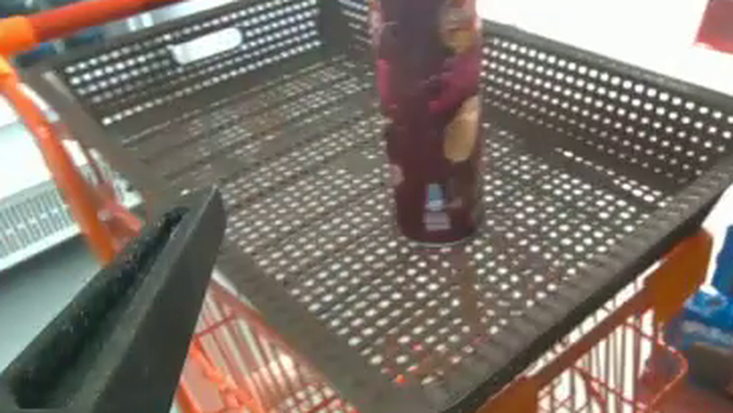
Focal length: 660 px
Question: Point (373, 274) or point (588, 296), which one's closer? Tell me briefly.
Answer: point (588, 296)

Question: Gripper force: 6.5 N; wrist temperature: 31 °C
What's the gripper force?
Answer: 6.5 N

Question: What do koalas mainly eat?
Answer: Eucalyptus leaves

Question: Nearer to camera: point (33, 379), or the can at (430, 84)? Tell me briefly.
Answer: Point (33, 379) is in front.

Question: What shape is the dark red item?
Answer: It is a tall, upright cylinder.

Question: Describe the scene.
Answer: A dark, perforated plastic tray sits on top of an orange shopping cart, with a dark red patterned container standing in it. A black gripper finger reaches in from the lower left, and the bright background is blurry.

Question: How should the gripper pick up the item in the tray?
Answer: Close gently around its sides and lift it straight up, so it doesn't tip or get squashed.

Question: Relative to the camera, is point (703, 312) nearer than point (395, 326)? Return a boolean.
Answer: false

